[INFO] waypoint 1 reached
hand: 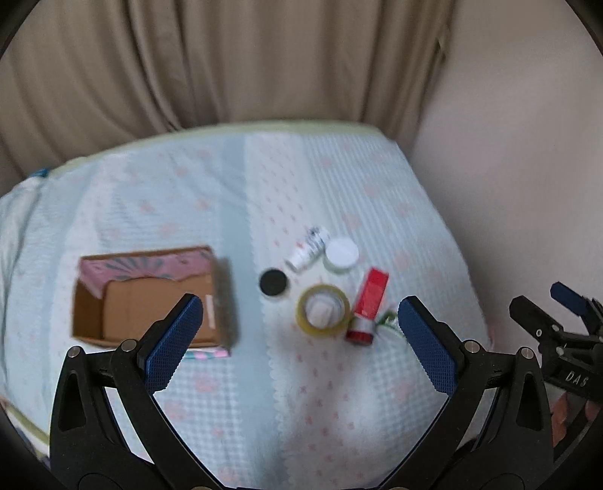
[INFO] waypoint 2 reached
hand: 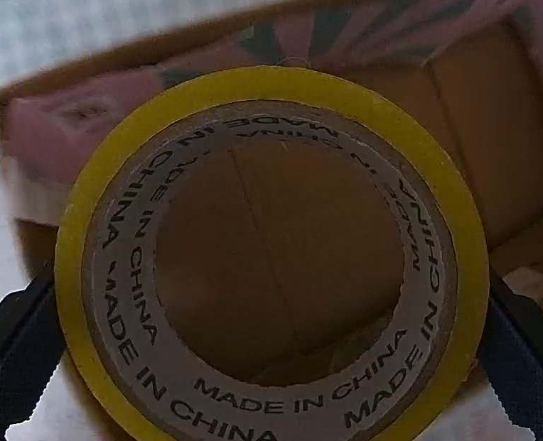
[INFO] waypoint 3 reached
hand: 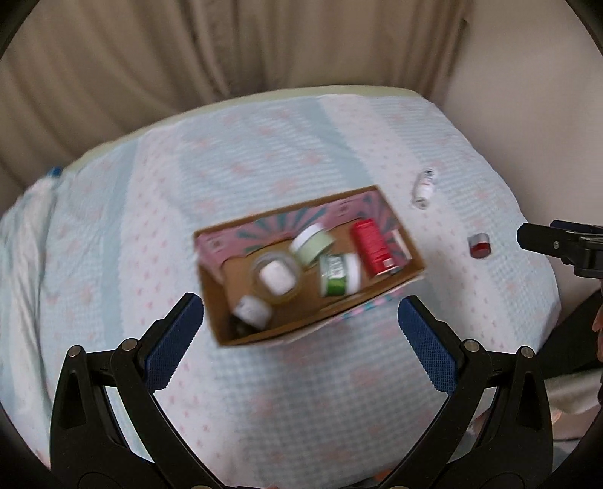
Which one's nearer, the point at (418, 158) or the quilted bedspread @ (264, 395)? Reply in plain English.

That's the quilted bedspread @ (264, 395).

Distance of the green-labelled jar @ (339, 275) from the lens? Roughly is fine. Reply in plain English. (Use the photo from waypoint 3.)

Estimated at 34 centimetres.

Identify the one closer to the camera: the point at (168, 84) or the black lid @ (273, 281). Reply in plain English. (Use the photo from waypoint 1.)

The black lid @ (273, 281) sits closer.

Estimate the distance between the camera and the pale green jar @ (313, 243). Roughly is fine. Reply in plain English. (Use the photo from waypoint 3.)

Around 38 centimetres.

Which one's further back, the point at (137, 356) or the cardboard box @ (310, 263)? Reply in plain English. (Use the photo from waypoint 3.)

the cardboard box @ (310, 263)

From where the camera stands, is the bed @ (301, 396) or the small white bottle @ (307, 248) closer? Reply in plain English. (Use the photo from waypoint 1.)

The bed, by the look of it.

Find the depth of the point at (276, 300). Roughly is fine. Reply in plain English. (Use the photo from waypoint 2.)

That's 24 centimetres.

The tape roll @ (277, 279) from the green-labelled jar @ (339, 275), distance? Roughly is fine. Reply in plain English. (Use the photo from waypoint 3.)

About 10 centimetres, straight-line.

